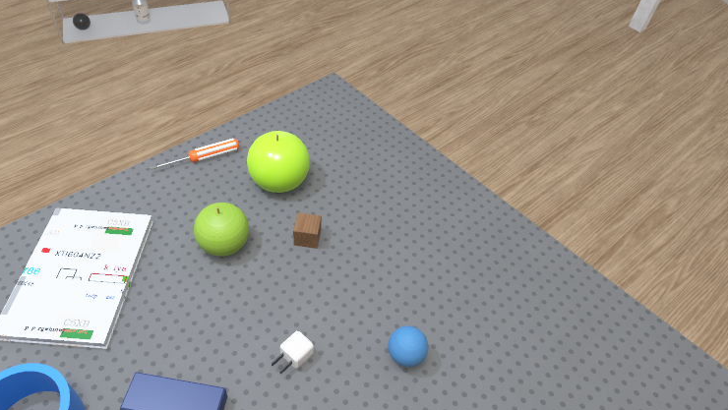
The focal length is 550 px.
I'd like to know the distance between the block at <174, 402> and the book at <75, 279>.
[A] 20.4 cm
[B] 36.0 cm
[A]
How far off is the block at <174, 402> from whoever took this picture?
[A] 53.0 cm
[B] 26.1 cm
[A]
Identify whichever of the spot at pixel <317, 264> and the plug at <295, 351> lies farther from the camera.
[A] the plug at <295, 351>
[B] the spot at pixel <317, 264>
[B]
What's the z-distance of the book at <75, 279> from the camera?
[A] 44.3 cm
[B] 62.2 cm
[B]
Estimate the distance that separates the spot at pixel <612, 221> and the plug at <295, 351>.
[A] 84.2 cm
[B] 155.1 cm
[B]
